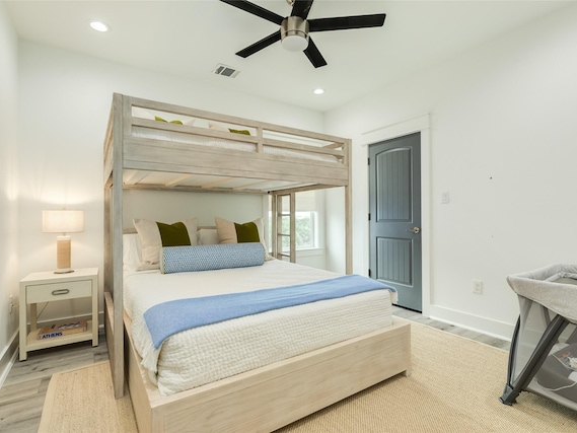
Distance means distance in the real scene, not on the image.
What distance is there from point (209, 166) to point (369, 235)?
2.52 m

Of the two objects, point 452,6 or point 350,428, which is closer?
point 350,428

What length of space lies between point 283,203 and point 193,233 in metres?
1.37

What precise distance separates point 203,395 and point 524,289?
1.72m

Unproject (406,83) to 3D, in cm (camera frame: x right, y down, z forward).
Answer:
(132, -149, 339)

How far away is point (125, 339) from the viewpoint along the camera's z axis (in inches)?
74.6

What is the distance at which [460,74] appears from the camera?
9.55 feet

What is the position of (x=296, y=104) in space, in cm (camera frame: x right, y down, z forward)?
(11, -156, 423)

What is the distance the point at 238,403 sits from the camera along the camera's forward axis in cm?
133

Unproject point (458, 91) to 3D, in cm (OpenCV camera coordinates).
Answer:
(166, -121, 293)

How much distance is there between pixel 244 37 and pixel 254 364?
2.57m

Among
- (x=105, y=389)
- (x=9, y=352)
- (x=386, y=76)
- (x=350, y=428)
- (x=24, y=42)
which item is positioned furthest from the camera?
(x=386, y=76)

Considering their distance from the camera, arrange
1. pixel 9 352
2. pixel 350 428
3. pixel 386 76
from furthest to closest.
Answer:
pixel 386 76 > pixel 9 352 > pixel 350 428

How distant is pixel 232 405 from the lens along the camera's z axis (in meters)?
1.32

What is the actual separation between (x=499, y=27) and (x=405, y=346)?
2.70m

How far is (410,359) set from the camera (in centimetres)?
197

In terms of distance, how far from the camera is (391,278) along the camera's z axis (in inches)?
141

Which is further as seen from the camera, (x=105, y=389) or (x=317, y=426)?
(x=105, y=389)

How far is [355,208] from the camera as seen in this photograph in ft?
13.1

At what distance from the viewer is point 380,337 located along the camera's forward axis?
5.99 ft

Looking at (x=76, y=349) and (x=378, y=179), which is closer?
(x=76, y=349)

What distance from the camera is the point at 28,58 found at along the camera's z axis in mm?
2687

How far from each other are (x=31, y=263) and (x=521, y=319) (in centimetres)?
371
